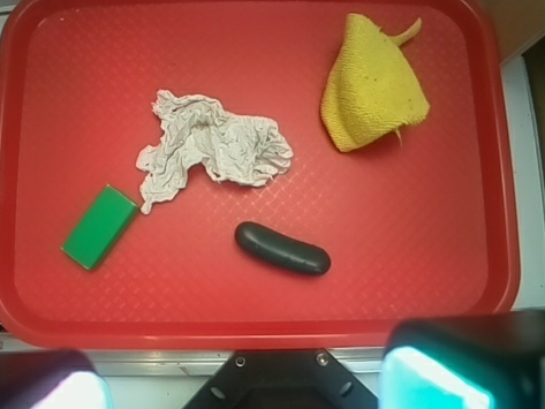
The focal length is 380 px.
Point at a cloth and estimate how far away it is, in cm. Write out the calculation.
Position in the image: (371, 86)
Edges: (365, 17), (378, 138)
Apparent span = sqrt((378 - 365)^2 + (138 - 17)^2) = 122 px
Real span ≈ 8.8 cm
Depth = focal length * real span / apparent span = 380 * 8.8 / 122 = 27.4 cm
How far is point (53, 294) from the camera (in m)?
0.288
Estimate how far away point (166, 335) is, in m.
0.279
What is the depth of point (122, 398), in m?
0.287
